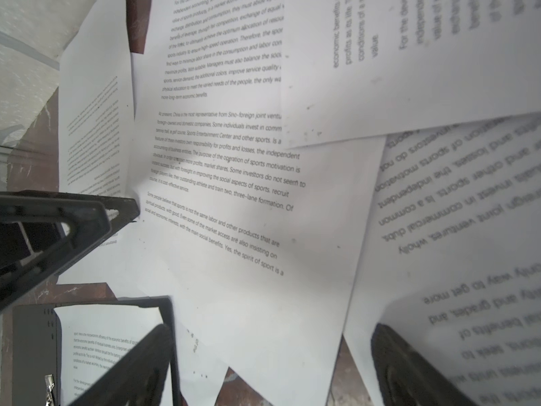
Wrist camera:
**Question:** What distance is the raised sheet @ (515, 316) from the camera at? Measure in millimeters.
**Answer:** about 76 mm

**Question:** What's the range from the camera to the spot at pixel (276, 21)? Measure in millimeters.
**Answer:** about 134 mm

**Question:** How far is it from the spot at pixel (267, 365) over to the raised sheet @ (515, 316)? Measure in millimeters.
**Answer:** about 108 mm

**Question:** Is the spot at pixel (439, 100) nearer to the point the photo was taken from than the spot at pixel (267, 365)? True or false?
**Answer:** true

